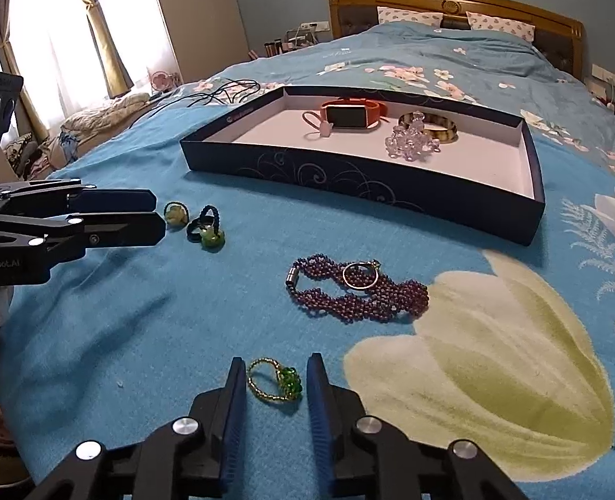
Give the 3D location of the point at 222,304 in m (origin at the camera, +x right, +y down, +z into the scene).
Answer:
(-0.044, 0.028, 0.160)

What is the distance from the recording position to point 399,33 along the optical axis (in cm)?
152.8

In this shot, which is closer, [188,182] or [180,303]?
[180,303]

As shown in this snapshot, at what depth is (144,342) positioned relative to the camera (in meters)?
0.145

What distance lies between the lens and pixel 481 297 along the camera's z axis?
144 millimetres

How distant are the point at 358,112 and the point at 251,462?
0.306 metres

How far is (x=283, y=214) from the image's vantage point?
8.42 inches

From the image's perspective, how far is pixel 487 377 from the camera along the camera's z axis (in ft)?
0.369

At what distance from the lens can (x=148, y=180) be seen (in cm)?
29.2

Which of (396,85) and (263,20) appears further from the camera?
(263,20)

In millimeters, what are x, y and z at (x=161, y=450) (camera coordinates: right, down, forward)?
(-34, 47, 58)

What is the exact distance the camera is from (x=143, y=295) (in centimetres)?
17.2

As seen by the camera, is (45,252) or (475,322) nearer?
(45,252)

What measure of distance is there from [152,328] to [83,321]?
57 millimetres

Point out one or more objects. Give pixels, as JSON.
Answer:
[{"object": "green beaded ring", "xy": [277, 385]}]

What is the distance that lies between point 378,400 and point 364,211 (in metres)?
0.124

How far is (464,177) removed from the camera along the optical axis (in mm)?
229

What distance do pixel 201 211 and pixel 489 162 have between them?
0.805 ft
